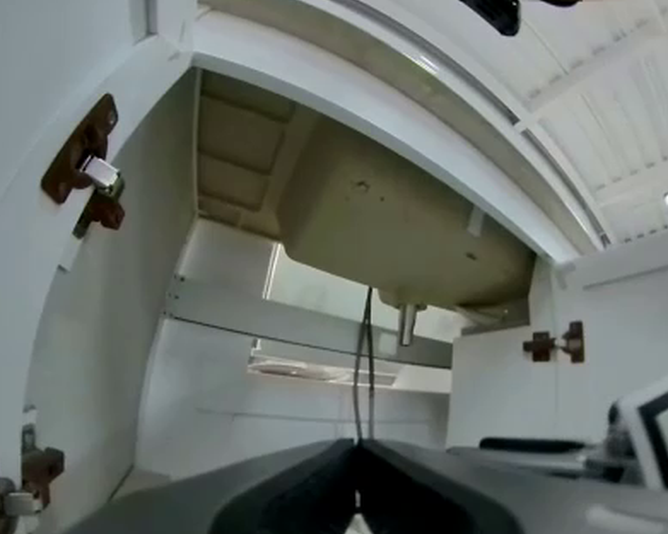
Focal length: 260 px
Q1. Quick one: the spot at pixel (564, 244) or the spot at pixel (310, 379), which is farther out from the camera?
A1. The spot at pixel (310, 379)

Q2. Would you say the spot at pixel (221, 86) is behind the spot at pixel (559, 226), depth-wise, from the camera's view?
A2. No

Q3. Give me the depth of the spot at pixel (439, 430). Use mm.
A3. 655 mm

